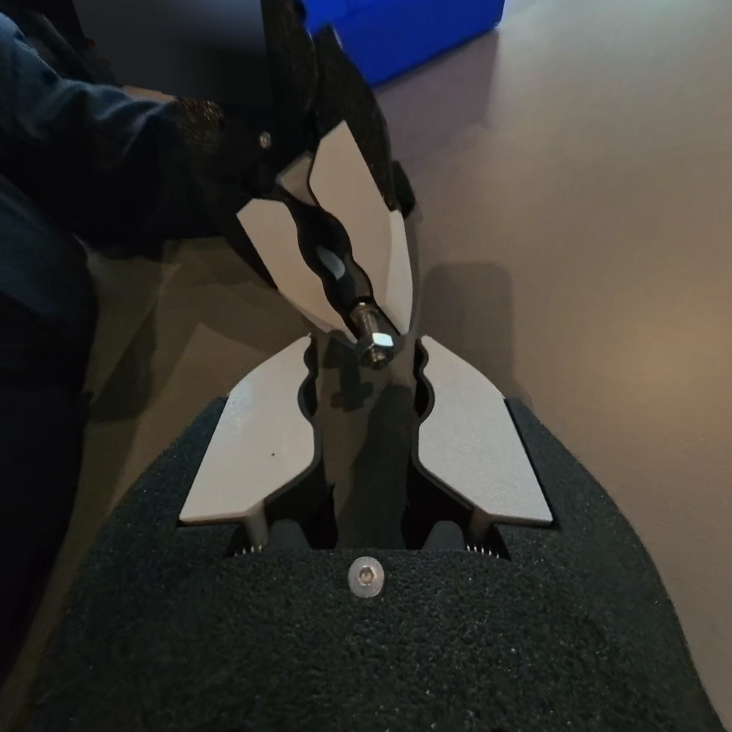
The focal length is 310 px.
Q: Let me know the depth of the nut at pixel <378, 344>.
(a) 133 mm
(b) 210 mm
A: (a) 133 mm
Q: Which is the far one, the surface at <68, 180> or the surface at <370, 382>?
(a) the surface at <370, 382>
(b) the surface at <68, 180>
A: (b) the surface at <68, 180>
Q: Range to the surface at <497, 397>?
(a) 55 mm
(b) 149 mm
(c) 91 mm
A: (c) 91 mm
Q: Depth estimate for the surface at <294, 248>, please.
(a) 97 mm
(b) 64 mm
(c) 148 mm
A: (c) 148 mm
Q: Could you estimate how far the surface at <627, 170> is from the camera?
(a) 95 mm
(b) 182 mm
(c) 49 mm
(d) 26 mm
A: (b) 182 mm
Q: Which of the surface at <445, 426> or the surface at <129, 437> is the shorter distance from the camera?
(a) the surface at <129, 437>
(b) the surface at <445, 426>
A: (b) the surface at <445, 426>
